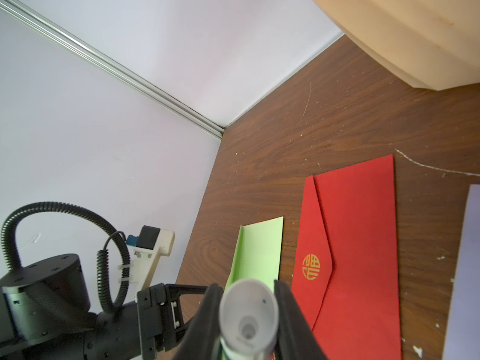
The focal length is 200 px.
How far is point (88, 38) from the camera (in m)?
0.560
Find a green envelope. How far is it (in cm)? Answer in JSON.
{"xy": [259, 245], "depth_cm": 34.7}
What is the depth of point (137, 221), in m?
0.613
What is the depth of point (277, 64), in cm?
48.4
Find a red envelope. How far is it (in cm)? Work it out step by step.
Location: (344, 284)
Edges: (295, 261), (397, 257)
Apparent size = sqrt((397 - 295)**2 + (261 - 257)**2) = 102 px
Actual size ~ 11.2 cm
Depth = focal length * actual size / apparent size = 200 * 11.2 / 102 = 22.0 cm
